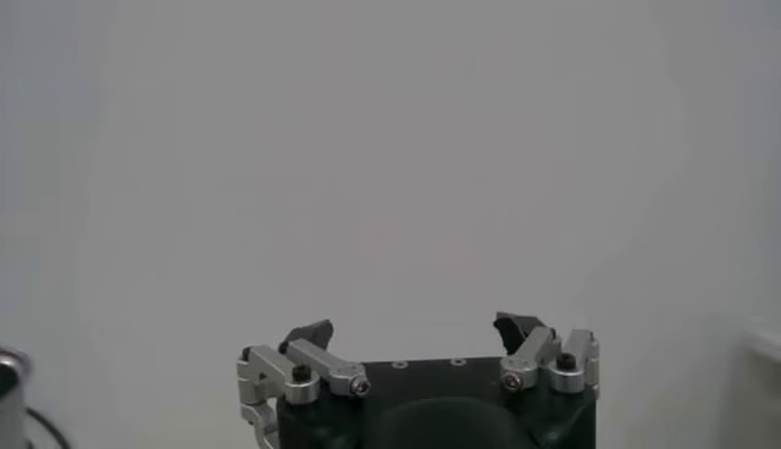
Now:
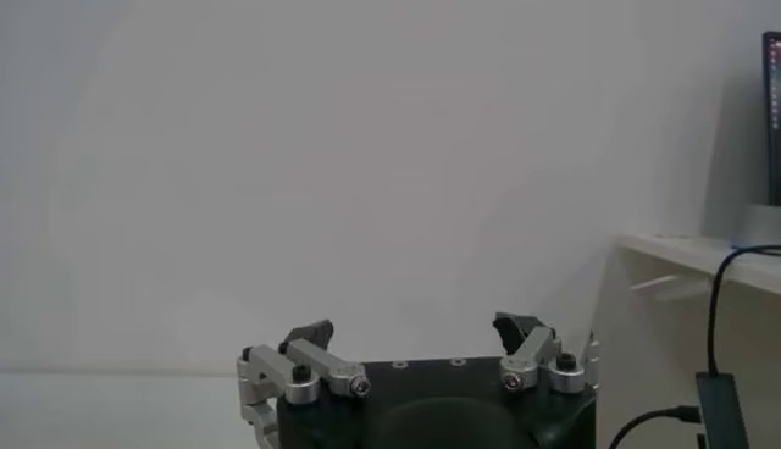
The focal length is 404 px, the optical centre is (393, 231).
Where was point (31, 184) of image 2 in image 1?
[123, 280]
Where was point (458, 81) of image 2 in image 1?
[539, 166]
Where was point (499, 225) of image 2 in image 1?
[593, 320]
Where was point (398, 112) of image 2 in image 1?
[475, 202]
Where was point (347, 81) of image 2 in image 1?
[420, 171]
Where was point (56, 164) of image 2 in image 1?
[145, 260]
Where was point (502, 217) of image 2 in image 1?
[595, 312]
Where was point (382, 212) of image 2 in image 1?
[460, 307]
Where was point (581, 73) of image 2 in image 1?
[682, 151]
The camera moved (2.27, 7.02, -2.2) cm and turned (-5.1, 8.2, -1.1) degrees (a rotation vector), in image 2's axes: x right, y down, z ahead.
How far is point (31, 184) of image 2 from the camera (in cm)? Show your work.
In image 1: (123, 280)
Lens distortion: small
Corrected for the turn = (123, 280) rotated by (5.1, -8.2, 1.1) degrees = (31, 241)
Parallax in y = 241 - 184 = 57 px
Pixels from centre = 241 - 231 = 10 px
Depth = (focal length * move down - pixels from centre * move ahead) / parallax = (404 * 7.02 - 10 * (-2.2)) / 57 = (2836.08 - (-22)) / 57 = 2858.08 / 57 = 50.1 cm
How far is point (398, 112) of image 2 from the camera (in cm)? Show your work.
In image 1: (475, 202)
Lens distortion: small
Corrected for the turn = (475, 202) rotated by (5.1, -8.2, 1.1) degrees = (417, 167)
Parallax in y = 167 - 112 = 55 px
Pixels from centre = 167 - 231 = -64 px
Depth = (focal length * move down - pixels from centre * move ahead) / parallax = (404 * 7.02 - (-64) * (-2.2)) / 55 = (2836.08 - 140.8) / 55 = 2695.28 / 55 = 49.0 cm
